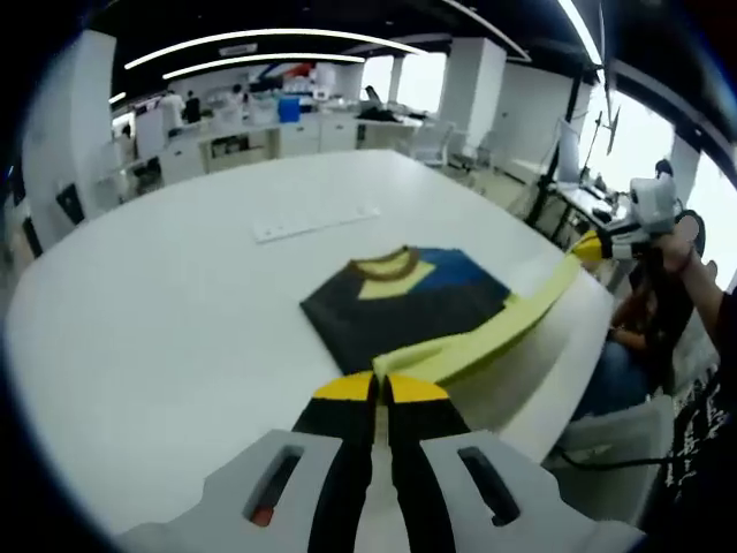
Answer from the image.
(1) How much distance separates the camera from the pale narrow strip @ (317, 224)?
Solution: 524 mm
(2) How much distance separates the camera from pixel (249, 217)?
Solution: 524 mm
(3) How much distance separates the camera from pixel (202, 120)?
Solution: 2898 mm
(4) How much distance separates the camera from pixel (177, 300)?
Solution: 318 mm
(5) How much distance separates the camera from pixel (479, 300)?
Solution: 397 mm
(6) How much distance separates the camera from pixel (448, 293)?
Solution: 400 mm
